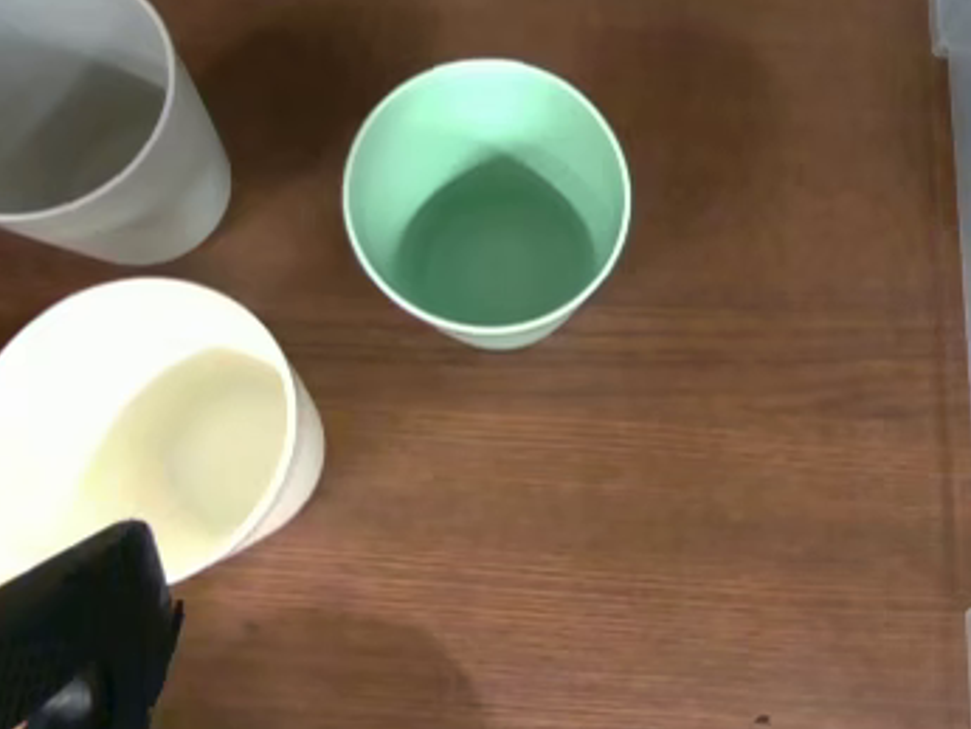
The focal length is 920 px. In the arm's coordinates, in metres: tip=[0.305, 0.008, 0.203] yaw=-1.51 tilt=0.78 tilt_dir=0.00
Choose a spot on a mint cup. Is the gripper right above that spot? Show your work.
Mint cup: pixel (485, 170)
Spot straight below the gripper: (571, 555)
Offset right in the image ≈ -0.032 m
Offset up in the image ≈ 0.125 m
Image right, in the arm's axes = (cos(yaw), sin(yaw)) = (cos(-1.51), sin(-1.51)) = (0.061, -0.998)
Image up, in the arm's axes = (-sin(yaw), cos(yaw)) = (0.998, 0.061)
Move = offset right × image right + offset up × image up = -0.032 × (0.061, -0.998) + 0.125 × (0.998, 0.061) = (0.123, 0.040) m
Goal = tip + move = (0.305, 0.008) + (0.123, 0.040) = (0.428, 0.048) m
Distance to move = √(0.123² + 0.040²) = 0.129 m
Lined up (within 0.02 m)? 0.129 ≥ 0.02, so no
